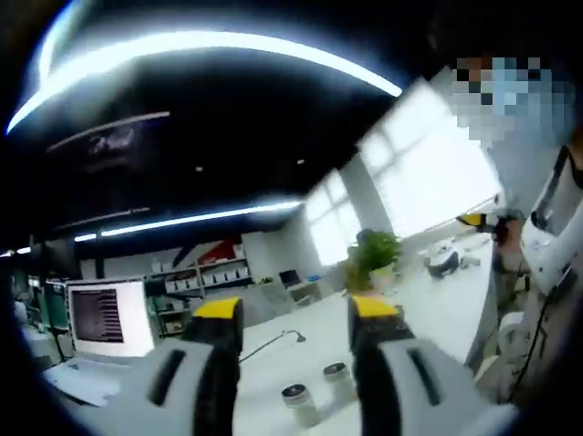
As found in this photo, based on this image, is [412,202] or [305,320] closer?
[305,320]

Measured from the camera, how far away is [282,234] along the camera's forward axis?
20.201ft

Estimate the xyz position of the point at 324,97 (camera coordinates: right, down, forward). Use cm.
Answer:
(44.5, -164.3, 218.9)

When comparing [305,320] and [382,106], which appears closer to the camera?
[305,320]

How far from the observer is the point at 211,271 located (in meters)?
4.840

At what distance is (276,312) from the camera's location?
7.176 feet

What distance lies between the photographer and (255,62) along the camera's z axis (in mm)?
1483

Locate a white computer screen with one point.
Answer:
[107,316]

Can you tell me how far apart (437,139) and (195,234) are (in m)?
5.889

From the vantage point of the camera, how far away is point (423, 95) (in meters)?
1.709

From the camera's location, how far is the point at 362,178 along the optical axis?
3.116 meters

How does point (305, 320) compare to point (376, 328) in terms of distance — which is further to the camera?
point (305, 320)

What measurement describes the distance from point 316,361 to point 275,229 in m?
5.824

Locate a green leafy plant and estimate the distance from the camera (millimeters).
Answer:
(372, 254), 1070 millimeters

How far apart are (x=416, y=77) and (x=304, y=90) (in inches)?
65.51

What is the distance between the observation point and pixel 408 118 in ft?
6.684

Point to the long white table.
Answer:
(429, 309)

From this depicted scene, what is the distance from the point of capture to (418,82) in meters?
1.684

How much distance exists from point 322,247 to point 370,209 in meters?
1.809

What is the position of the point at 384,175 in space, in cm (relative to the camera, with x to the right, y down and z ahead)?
(144.7, -66.3, 268.2)
